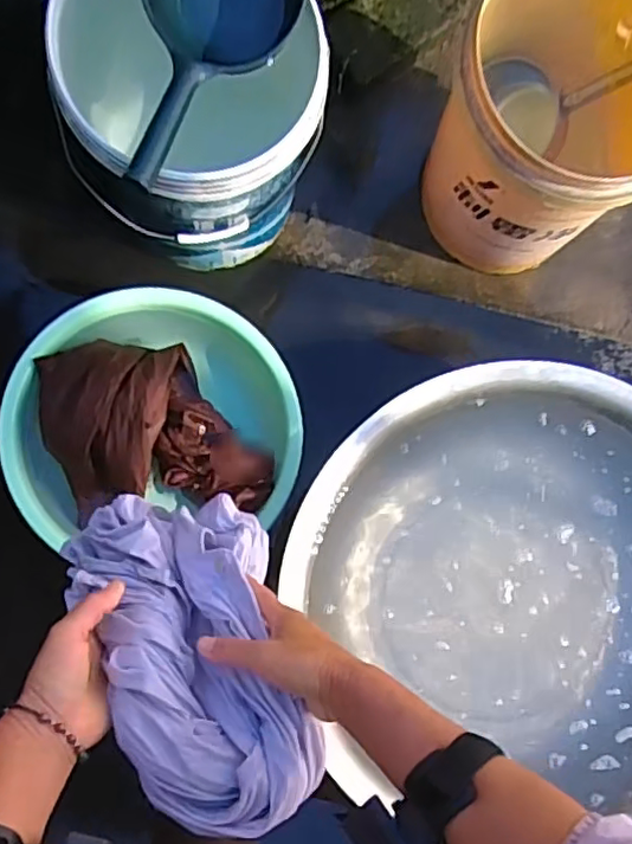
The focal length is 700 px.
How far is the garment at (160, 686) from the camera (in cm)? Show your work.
Opposite edges: (140, 496), (238, 838)
Actual size ≈ 27.4 cm
Size in the image = sqrt((238 - 140)^2 + (838 - 496)^2) = 356 px
Distance = focal length * actual size / size in the image = 700 * 27.4 / 356 = 53.9 cm
